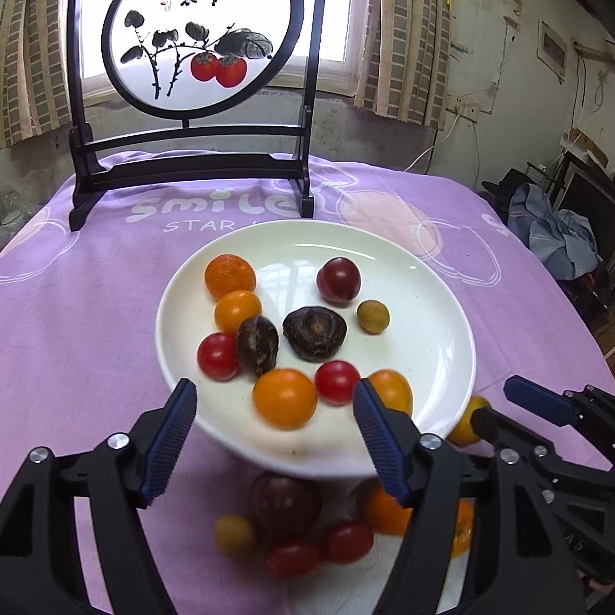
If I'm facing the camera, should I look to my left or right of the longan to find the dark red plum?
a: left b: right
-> a
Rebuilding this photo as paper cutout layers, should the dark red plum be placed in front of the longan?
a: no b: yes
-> a
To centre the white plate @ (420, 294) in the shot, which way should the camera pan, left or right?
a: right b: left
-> a
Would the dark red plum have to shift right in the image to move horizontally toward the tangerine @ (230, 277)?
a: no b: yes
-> a
